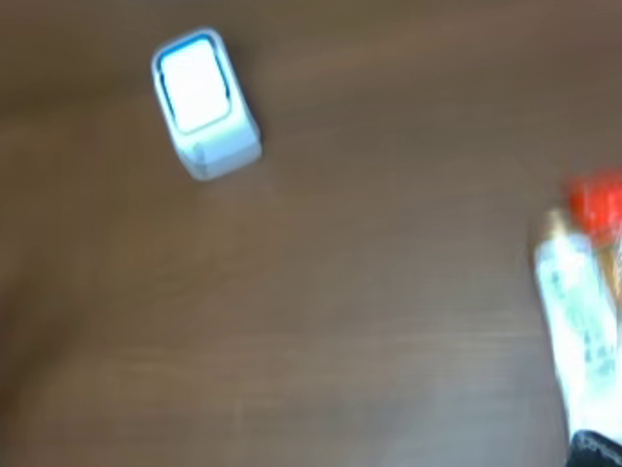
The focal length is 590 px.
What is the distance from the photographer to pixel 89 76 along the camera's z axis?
31.38 inches

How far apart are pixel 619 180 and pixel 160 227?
1.543 ft

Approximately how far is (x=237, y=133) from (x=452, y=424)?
0.377 m

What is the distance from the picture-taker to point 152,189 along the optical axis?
707 millimetres

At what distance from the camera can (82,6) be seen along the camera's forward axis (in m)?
0.687

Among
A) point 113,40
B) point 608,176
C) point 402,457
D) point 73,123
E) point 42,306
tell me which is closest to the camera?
point 402,457

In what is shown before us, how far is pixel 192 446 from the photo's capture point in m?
0.558

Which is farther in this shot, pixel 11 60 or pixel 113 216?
pixel 11 60

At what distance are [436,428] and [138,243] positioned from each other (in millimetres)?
387

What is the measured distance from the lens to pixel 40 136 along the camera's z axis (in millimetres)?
804

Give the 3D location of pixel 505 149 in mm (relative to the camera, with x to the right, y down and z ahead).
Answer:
(193, -84, 599)

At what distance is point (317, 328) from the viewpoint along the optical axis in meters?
0.574

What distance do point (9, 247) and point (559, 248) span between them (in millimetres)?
640

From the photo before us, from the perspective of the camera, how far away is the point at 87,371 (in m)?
0.624

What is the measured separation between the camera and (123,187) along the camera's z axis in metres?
0.721

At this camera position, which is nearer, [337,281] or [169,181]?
[337,281]

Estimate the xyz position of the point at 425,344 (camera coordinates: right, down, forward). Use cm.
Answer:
(10.3, 10.1, 53.9)

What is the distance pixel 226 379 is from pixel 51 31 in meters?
0.488

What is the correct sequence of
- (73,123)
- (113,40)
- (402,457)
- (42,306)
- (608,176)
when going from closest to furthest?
(402,457), (608,176), (42,306), (113,40), (73,123)

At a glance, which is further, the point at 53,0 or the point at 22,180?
the point at 22,180

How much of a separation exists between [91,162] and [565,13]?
23.14 inches

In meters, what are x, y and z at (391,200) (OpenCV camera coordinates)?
(0.081, -0.034, 0.611)

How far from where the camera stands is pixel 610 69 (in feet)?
1.986
